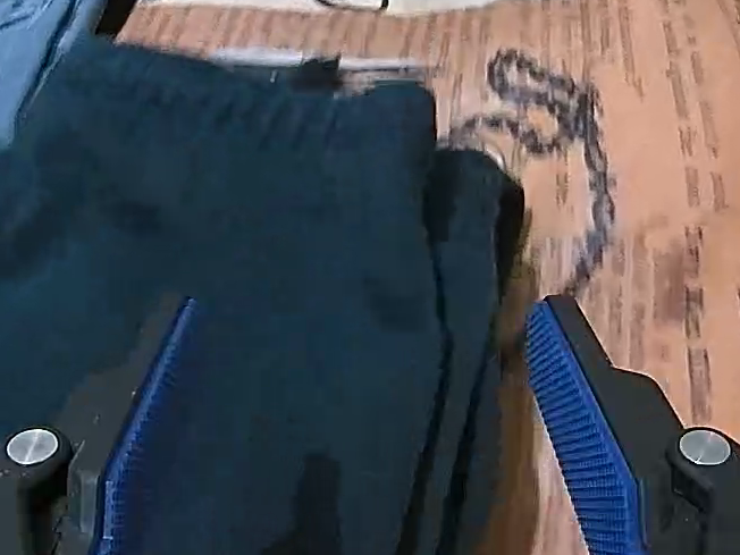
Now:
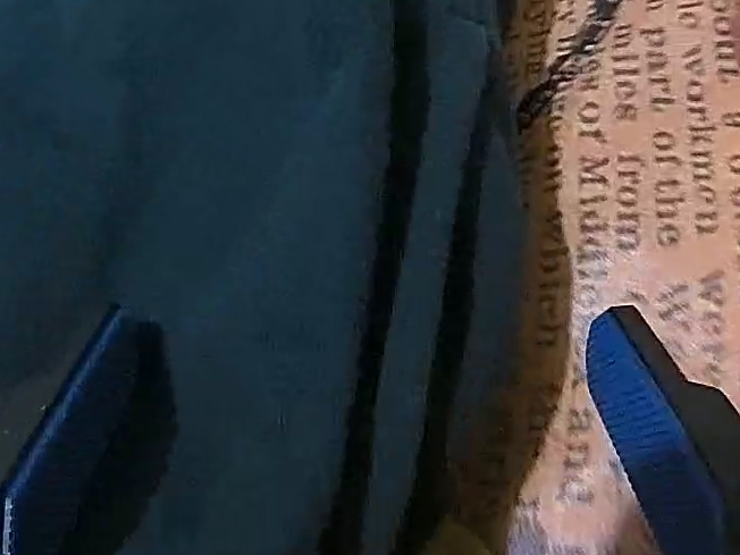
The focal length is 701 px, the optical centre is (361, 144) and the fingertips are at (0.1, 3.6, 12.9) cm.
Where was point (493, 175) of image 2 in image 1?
[487, 393]
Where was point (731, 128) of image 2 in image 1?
[657, 355]
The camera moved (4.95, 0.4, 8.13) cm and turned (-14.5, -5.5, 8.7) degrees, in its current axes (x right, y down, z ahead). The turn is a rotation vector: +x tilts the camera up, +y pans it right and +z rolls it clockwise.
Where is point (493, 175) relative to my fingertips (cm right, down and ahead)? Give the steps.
Match in image 1: (487, 393)
Lens distortion: too large to triangulate
Depth by eye: about 12.7 cm
Right of the camera = (x - centre x) * depth / focal length = (493 - 361) * 12.7 / 701 = 2.4 cm
Down from the camera = (y - centre y) * depth / focal length = (175 - 144) * 12.7 / 701 = 0.6 cm
From the fingertips = (right, down, depth) - fingertips = (2.4, 0.6, 12.7) - (0.1, 3.6, 12.9) = (2.3, -3.0, -0.2) cm
Is that point where the fingertips would close? no
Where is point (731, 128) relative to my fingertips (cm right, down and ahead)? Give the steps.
Match in image 1: (657, 355)
Lens distortion: too large to triangulate
Depth by eye: about 13.8 cm
Right of the camera: about 8.1 cm
Down from the camera: about -0.3 cm
From the fingertips = (right, down, depth) - fingertips = (8.1, -0.3, 13.8) - (0.1, 3.6, 12.9) = (8.0, -3.9, 0.9) cm
Is that point where the fingertips would close? no
